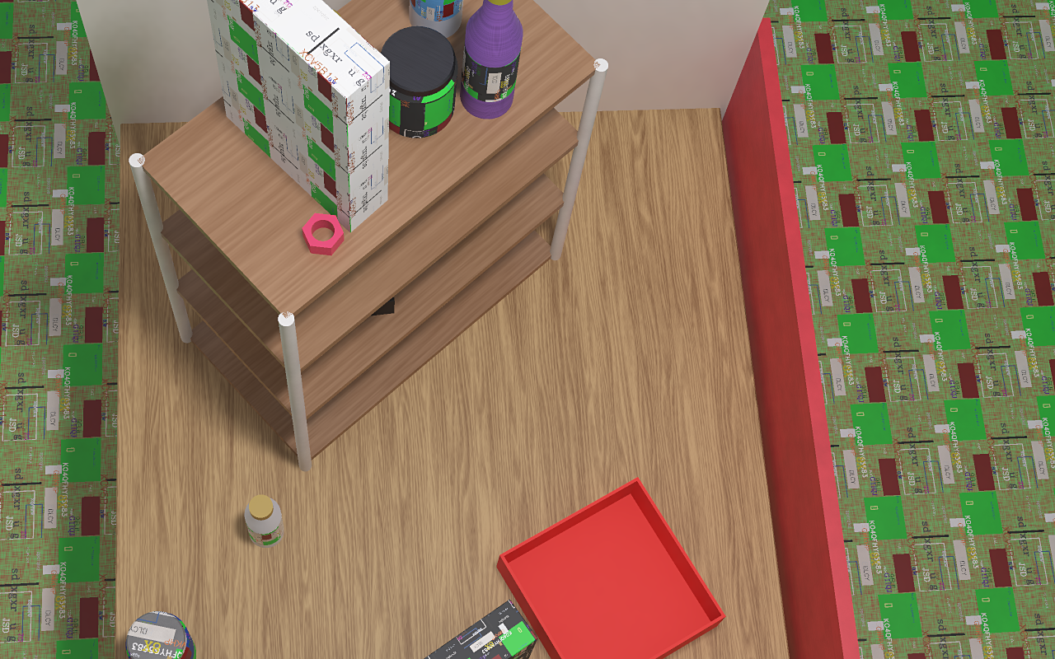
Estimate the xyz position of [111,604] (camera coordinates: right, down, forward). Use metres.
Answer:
(-0.688, 0.455, 2.877)

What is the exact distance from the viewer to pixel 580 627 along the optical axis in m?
2.282

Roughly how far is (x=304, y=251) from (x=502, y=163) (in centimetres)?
34.8

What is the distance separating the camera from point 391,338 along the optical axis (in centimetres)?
220.8

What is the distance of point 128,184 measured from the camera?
245.9 cm

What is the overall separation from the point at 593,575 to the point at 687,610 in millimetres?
134

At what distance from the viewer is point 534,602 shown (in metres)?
2.289

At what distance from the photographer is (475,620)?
227.7cm

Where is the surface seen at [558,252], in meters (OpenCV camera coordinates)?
(0.043, -0.108, 2.445)

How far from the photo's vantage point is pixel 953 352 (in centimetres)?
316.5

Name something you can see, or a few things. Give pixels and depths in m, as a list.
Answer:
- nut (321, 223): 1.861 m
- jar (420, 81): 1.824 m

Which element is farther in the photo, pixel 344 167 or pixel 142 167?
pixel 142 167

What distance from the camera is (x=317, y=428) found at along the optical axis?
2.340 meters

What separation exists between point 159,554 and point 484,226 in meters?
0.604

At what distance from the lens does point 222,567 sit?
227.5cm

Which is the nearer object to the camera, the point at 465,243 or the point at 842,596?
the point at 842,596

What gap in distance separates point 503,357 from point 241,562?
0.453m

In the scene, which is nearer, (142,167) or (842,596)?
(142,167)
